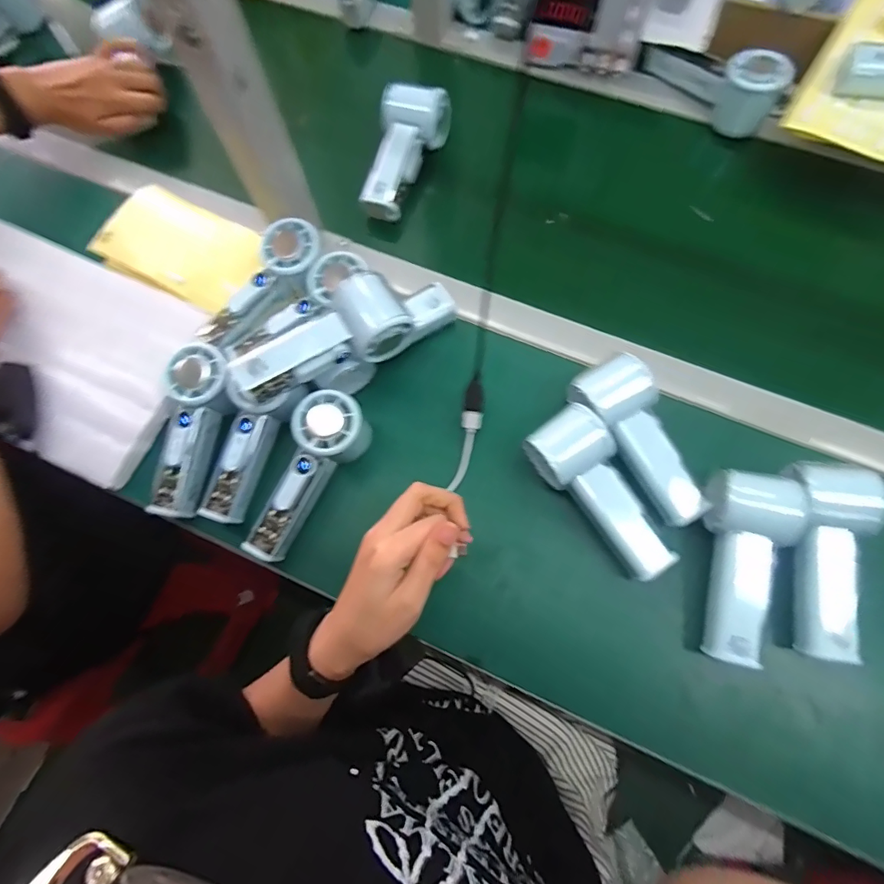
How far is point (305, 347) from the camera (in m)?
0.39
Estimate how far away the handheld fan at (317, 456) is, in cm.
42.7
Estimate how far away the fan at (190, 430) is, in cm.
43.2
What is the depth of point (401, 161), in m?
0.52
